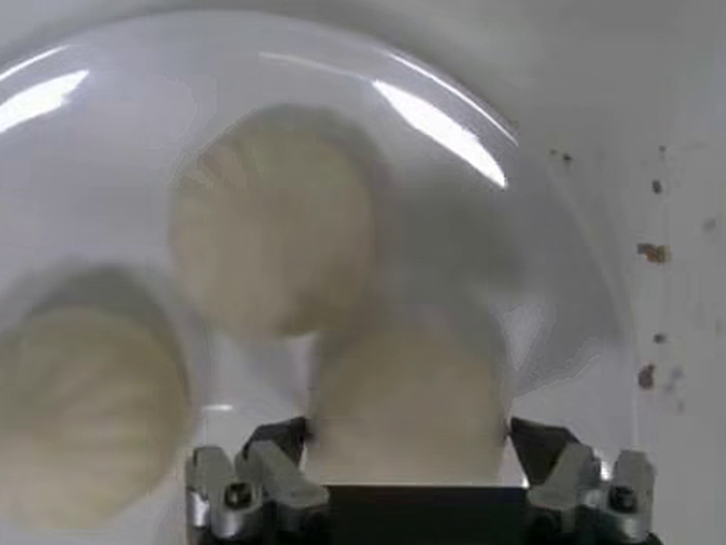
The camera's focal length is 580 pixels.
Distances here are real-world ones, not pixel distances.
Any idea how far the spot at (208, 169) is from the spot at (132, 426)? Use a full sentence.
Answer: The distance separating the spot at (208, 169) and the spot at (132, 426) is roughly 0.101 meters.
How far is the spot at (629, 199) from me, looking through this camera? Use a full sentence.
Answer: Relative to the camera, the spot at (629, 199) sits at a depth of 0.254 meters.
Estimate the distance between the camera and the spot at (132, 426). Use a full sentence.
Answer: The estimated depth of the spot at (132, 426) from the camera is 0.215 meters.
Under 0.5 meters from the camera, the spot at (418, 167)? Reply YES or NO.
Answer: YES
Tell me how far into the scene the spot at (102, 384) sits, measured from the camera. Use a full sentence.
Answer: From where the picture was taken, the spot at (102, 384) is about 0.213 meters away.
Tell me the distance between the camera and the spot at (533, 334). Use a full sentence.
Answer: Looking through the camera, the spot at (533, 334) is about 0.242 meters away.
